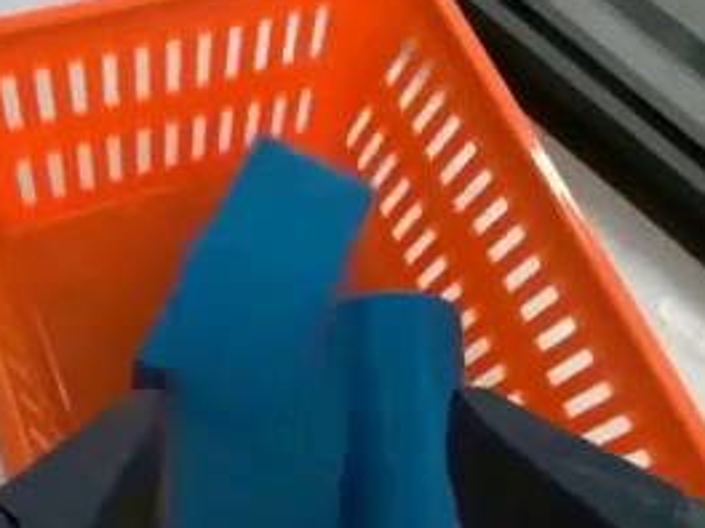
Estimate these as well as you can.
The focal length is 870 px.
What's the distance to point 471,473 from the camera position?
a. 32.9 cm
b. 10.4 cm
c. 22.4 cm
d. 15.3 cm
b
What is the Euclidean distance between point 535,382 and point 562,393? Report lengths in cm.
0.7 cm.
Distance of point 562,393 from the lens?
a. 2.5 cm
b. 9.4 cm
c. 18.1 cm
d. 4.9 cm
c
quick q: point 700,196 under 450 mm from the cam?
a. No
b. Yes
b
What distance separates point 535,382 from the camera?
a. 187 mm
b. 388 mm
a
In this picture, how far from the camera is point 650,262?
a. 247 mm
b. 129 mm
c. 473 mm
a
